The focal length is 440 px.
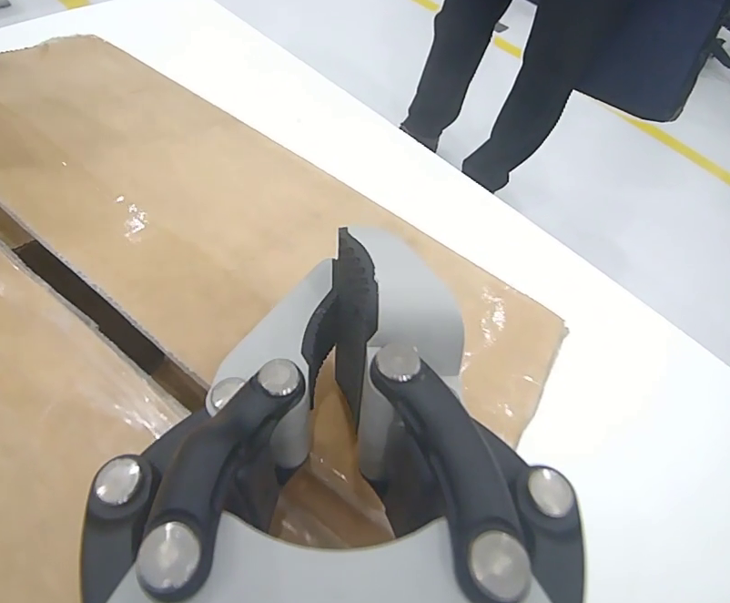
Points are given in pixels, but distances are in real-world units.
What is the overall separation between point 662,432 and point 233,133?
38.2 cm

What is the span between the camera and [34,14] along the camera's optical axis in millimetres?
1446

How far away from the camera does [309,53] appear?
1.596 metres

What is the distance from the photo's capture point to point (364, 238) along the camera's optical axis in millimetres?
114

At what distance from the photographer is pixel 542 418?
1.126 ft

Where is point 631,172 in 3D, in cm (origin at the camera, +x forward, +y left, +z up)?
(156.3, -96.4, 46.6)

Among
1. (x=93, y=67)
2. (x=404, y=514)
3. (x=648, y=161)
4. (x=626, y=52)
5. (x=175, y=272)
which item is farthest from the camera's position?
(x=648, y=161)

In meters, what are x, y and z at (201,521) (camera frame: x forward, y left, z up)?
(0.063, 0.024, -0.031)

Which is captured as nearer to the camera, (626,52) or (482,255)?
(482,255)

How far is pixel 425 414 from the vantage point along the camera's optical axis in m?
0.080

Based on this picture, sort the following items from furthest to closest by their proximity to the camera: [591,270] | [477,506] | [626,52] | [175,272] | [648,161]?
[648,161]
[626,52]
[591,270]
[175,272]
[477,506]

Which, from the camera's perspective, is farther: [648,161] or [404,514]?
[648,161]

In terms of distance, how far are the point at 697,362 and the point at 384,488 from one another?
417 millimetres

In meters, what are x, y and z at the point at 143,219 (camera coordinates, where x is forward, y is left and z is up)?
(0.167, 0.089, 0.033)

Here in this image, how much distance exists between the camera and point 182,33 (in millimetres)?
536

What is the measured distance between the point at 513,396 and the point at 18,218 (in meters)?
0.196

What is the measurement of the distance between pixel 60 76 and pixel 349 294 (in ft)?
0.711

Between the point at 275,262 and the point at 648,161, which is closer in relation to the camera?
the point at 275,262

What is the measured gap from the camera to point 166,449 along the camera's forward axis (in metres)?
0.080

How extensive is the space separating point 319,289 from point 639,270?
1.452m

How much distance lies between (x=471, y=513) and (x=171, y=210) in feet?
0.521

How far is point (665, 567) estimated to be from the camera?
30.1 cm

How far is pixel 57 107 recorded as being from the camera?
19.4 cm
